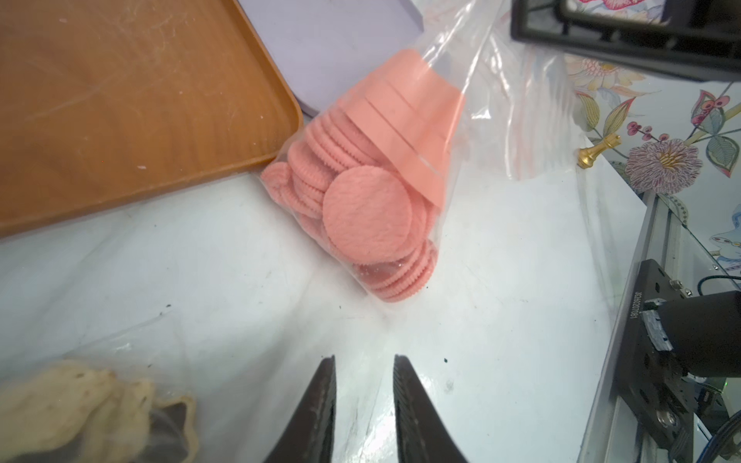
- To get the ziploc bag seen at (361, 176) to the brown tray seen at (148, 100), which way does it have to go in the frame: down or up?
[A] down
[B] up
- [B]
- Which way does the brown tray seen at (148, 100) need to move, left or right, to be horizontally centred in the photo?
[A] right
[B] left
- [A]
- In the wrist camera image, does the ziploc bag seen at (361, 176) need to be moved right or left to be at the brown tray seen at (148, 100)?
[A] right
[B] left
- [B]
